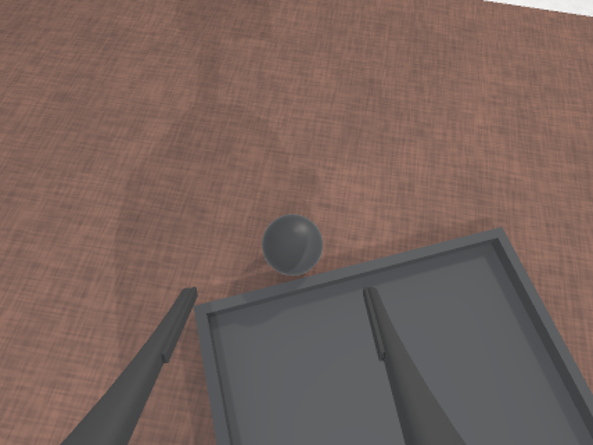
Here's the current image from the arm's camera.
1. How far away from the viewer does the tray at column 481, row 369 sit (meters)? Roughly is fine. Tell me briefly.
Looking through the camera, the tray at column 481, row 369 is about 0.22 m away.
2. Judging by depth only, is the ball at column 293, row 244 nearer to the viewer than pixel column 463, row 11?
Yes.
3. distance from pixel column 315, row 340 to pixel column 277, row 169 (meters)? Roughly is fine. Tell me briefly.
The estimated distance from pixel column 277, row 169 to pixel column 315, row 340 is 0.15 m.
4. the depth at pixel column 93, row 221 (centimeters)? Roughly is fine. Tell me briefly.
The distance between the lens and pixel column 93, row 221 is 28 cm.
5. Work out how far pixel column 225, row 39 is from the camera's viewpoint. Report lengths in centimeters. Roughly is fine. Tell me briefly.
The distance from the camera to pixel column 225, row 39 is 38 cm.
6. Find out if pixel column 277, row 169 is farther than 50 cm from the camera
No.
